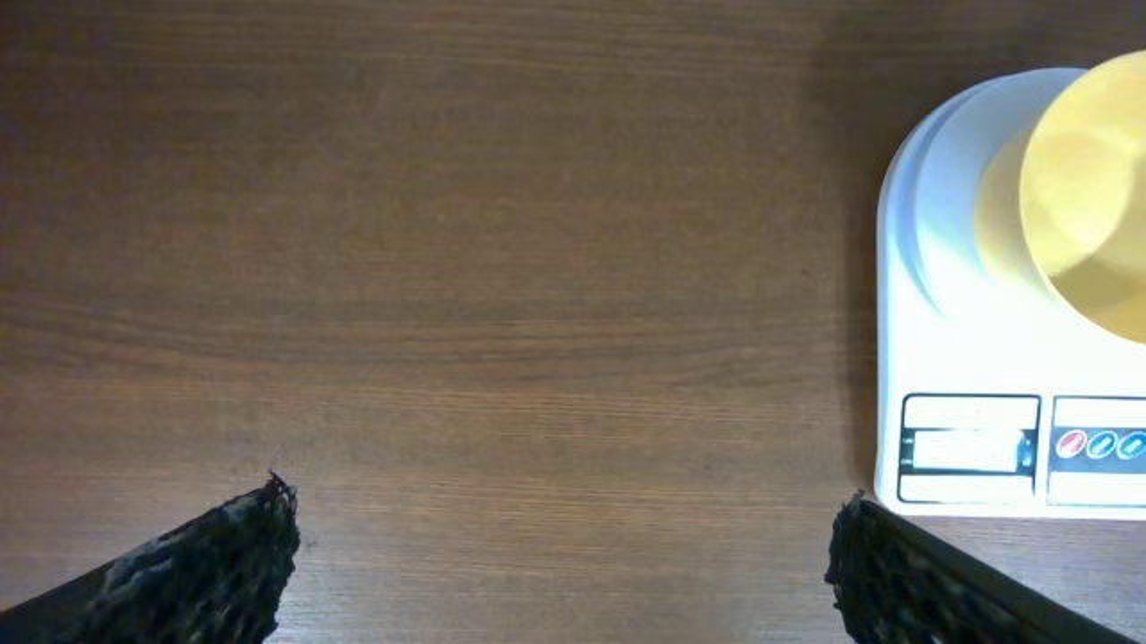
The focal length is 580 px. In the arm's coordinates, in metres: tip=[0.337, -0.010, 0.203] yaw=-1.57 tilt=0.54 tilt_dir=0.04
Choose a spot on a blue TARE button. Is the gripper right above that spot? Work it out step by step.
Blue TARE button: at (1100, 448)
Spot straight below the gripper: (580, 420)
Gap right in the picture ≈ 0.258 m
Gap up in the picture ≈ -0.008 m
Picture right, in the arm's axes = (cos(yaw), sin(yaw)) = (cos(-1.57), sin(-1.57)) = (0.001, -1.000)
Picture up, in the arm's axes = (-sin(yaw), cos(yaw)) = (1.000, 0.001)
Move = gap right × picture right + gap up × picture up = 0.258 × (0.001, -1.000) + (-0.008) × (1.000, 0.001) = (-0.008, -0.258) m
New position = tip + move = (0.337, -0.010) + (-0.008, -0.258) = (0.329, -0.268) m
Length of the move = √((-0.008)² + (-0.258)²) = 0.258 m
Lined up (within 0.02 m)? 0.258 ≥ 0.02, so no
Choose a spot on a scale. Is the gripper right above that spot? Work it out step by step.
Scale: at (1012, 376)
Spot straight below the gripper: (580, 420)
Gap right in the picture ≈ 0.212 m
Gap up in the picture ≈ 0.026 m
Picture right, in the arm's axes = (cos(yaw), sin(yaw)) = (cos(-1.57), sin(-1.57)) = (0.001, -1.000)
Picture up, in the arm's axes = (-sin(yaw), cos(yaw)) = (1.000, 0.001)
Move = gap right × picture right + gap up × picture up = 0.212 × (0.001, -1.000) + 0.026 × (1.000, 0.001) = (0.026, -0.212) m
New position = tip + move = (0.337, -0.010) + (0.026, -0.212) = (0.363, -0.222) m
Length of the move = √(0.026² + (-0.212)²) = 0.214 m
Lined up (within 0.02 m)? 0.214 ≥ 0.02, so no
